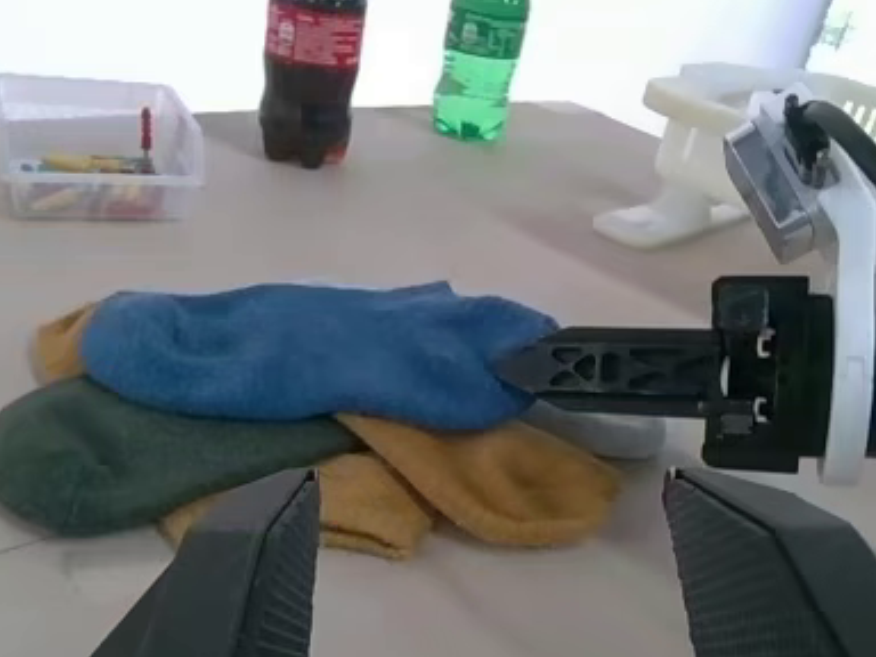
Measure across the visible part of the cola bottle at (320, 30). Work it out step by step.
Real size ≈ 5.8 cm
Opposite edges: (268, 25), (361, 35)
Size in the image = √((361 - 268)² + (35 - 25)²) = 94 px
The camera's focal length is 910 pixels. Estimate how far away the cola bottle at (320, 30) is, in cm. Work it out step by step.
Distance = focal length × real size / size in the image = 910 × 5.8 / 94 = 56.1 cm
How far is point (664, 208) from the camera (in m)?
0.605
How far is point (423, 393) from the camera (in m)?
0.322
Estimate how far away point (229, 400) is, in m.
0.303
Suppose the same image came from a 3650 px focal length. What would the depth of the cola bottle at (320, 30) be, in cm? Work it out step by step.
Distance = focal length × real size / size in the image = 3650 × 5.8 / 94 = 225.2 cm
